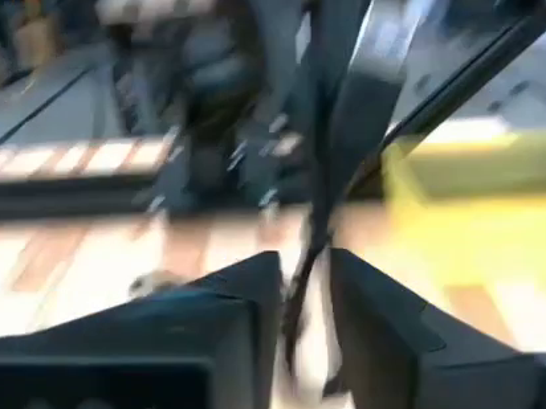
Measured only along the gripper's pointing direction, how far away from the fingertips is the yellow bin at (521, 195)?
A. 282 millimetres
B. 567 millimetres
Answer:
A.
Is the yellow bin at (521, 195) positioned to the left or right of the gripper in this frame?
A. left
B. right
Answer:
B.
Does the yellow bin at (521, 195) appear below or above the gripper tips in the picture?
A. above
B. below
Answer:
A.
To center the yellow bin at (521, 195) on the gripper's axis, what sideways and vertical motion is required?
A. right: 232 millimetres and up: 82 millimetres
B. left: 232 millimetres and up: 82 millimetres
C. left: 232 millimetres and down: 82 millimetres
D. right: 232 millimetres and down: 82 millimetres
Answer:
D.
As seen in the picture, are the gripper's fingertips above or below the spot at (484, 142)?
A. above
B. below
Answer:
B.
